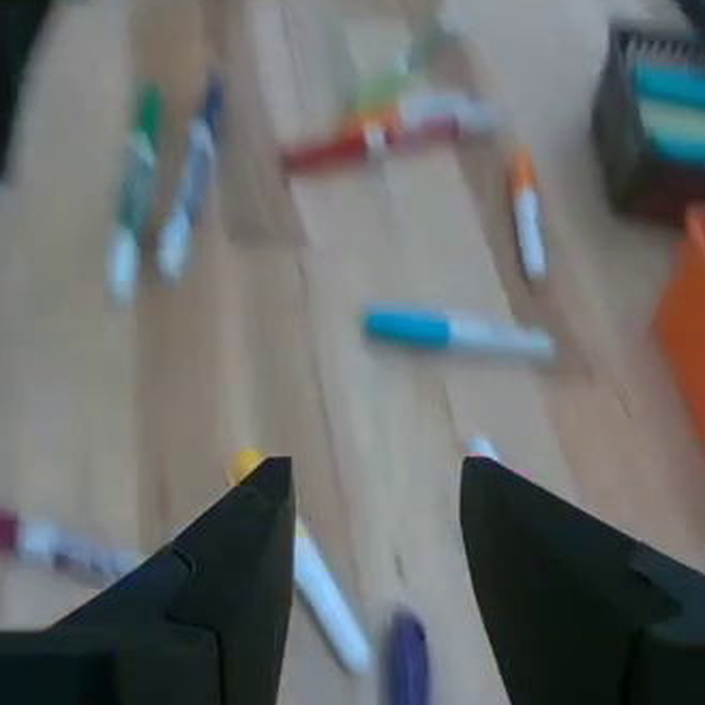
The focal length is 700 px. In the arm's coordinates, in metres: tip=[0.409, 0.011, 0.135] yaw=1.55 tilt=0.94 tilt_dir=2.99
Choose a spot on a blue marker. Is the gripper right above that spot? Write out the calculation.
Blue marker: pixel (172, 247)
Going straight down, the gripper lands at: (264, 652)
Error right in the image ~ -0.048 m
Error up in the image ~ 0.166 m
Image right, in the arm's axes = (cos(yaw), sin(yaw)) = (cos(1.55), sin(1.55)) = (0.021, 1.000)
Image up, in the arm's axes = (-sin(yaw), cos(yaw)) = (-1.000, 0.021)
Move = error right * image right + error up * image up = -0.048 * (0.021, 1.000) + 0.166 * (-1.000, 0.021) = (-0.167, -0.045) m
Goal = tip + move = (0.409, 0.011) + (-0.167, -0.045) = (0.242, -0.034) m
Distance to move = sqrt((-0.167)**2 + (-0.045)**2) = 0.173 m
Lined up (within 0.02 m)? 0.173 >= 0.02, so no
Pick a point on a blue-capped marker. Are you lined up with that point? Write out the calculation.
Blue-capped marker: pixel (425, 328)
Going straight down, the gripper lands at: (264, 652)
Error right in the image ~ 0.063 m
Error up in the image ~ 0.131 m
Image right, in the arm's axes = (cos(yaw), sin(yaw)) = (cos(1.55), sin(1.55)) = (0.021, 1.000)
Image up, in the arm's axes = (-sin(yaw), cos(yaw)) = (-1.000, 0.021)
Move = error right * image right + error up * image up = 0.063 * (0.021, 1.000) + 0.131 * (-1.000, 0.021) = (-0.130, 0.066) m
Goal = tip + move = (0.409, 0.011) + (-0.130, 0.066) = (0.279, 0.077) m
Distance to move = sqrt((-0.130)**2 + 0.066**2) = 0.146 m
Lined up (within 0.02 m)? 0.146 >= 0.02, so no
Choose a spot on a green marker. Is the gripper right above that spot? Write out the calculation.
Green marker: pixel (140, 157)
Going straight down, the gripper lands at: (264, 652)
Error right in the image ~ -0.070 m
Error up in the image ~ 0.218 m
Image right, in the arm's axes = (cos(yaw), sin(yaw)) = (cos(1.55), sin(1.55)) = (0.021, 1.000)
Image up, in the arm's axes = (-sin(yaw), cos(yaw)) = (-1.000, 0.021)
Move = error right * image right + error up * image up = -0.070 * (0.021, 1.000) + 0.218 * (-1.000, 0.021) = (-0.219, -0.065) m
Goal = tip + move = (0.409, 0.011) + (-0.219, -0.065) = (0.190, -0.054) m
Distance to move = sqrt((-0.219)**2 + (-0.065)**2) = 0.228 m
Lined up (within 0.02 m)? 0.228 >= 0.02, so no
